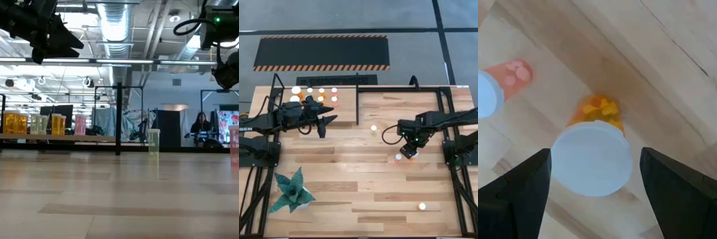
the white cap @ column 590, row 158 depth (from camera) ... 11 cm
